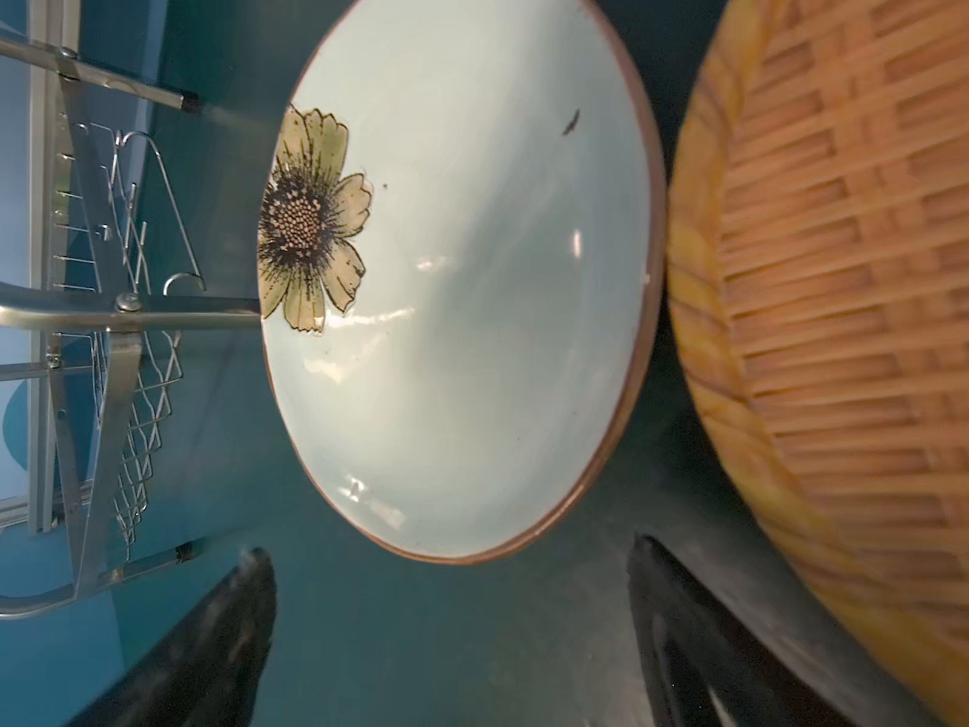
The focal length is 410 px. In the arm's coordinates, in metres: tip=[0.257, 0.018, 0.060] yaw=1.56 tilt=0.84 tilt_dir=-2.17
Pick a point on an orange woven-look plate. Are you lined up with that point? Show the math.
Orange woven-look plate: pixel (843, 246)
Where the gripper would land if lowered vertically: (506, 532)
Offset right in the picture ≈ 0.066 m
Offset up in the picture ≈ 0.069 m
Picture right, in the arm's axes = (cos(yaw), sin(yaw)) = (cos(1.56), sin(1.56)) = (0.011, 1.000)
Picture up, in the arm's axes = (-sin(yaw), cos(yaw)) = (-1.000, 0.011)
Move = offset right * picture right + offset up * picture up = 0.066 * (0.011, 1.000) + 0.069 * (-1.000, 0.011) = (-0.068, 0.067) m
Goal = tip + move = (0.257, 0.018) + (-0.068, 0.067) = (0.189, 0.085) m
Length of the move = sqrt((-0.068)^2 + 0.067^2) = 0.095 m
Lined up (within 0.02 m)? 0.095 >= 0.02, so no
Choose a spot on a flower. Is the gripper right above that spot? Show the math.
Flower: pixel (314, 213)
Where the gripper would land if lowered vertically: (506, 532)
Offset right in the picture ≈ -0.123 m
Offset up in the picture ≈ 0.106 m
Picture right, in the arm's axes = (cos(yaw), sin(yaw)) = (cos(1.56), sin(1.56)) = (0.011, 1.000)
Picture up, in the arm's axes = (-sin(yaw), cos(yaw)) = (-1.000, 0.011)
Move = offset right * picture right + offset up * picture up = -0.123 * (0.011, 1.000) + 0.106 * (-1.000, 0.011) = (-0.107, -0.122) m
Goal = tip + move = (0.257, 0.018) + (-0.107, -0.122) = (0.150, -0.104) m
Length of the move = sqrt((-0.107)^2 + (-0.122)^2) = 0.162 m
Lined up (within 0.02 m)? 0.162 >= 0.02, so no
